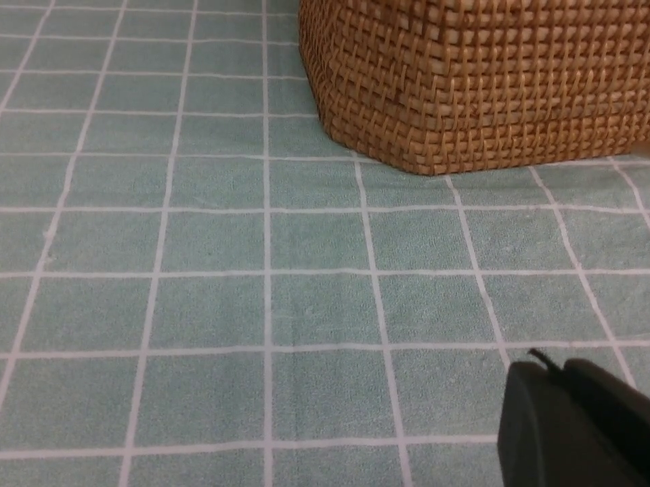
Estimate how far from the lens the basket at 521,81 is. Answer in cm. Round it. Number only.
29

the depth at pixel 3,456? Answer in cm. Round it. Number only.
20

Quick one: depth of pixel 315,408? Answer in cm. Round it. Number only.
22

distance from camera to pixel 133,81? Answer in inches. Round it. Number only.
14

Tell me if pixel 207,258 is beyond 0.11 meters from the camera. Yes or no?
yes

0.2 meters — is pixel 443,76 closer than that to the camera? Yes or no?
no

